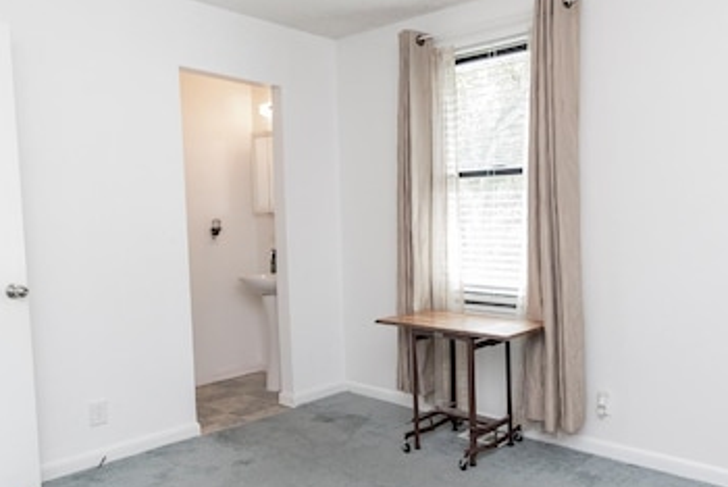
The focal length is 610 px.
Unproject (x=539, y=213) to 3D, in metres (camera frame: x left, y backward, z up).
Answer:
(-0.95, -3.16, 0.16)

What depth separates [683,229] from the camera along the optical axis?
107 inches

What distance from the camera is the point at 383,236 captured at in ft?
14.2

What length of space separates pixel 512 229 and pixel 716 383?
1.40 m

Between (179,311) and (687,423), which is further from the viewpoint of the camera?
(179,311)

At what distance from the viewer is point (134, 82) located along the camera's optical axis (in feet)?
12.1

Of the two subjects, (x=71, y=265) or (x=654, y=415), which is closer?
(x=654, y=415)

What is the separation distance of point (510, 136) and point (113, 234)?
228 cm

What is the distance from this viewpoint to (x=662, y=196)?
2.80m

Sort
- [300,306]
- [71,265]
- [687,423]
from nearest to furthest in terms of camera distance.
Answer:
[687,423] < [71,265] < [300,306]

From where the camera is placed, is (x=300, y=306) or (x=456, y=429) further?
(x=300, y=306)

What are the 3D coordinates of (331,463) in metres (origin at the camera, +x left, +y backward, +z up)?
(0.15, -3.31, -1.18)

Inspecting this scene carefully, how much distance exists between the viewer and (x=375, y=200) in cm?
436

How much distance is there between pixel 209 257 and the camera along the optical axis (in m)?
5.24

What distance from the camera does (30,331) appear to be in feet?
10.5

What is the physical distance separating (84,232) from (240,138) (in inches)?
83.0

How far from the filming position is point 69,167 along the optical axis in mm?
3478

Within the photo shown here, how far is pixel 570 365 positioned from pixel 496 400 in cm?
75

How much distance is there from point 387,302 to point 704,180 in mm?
2311

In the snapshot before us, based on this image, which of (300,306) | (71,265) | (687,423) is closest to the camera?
(687,423)

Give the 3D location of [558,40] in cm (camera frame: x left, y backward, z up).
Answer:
(-102, -306, 106)

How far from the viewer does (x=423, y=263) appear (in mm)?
3838

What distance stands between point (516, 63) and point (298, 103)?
1.65m
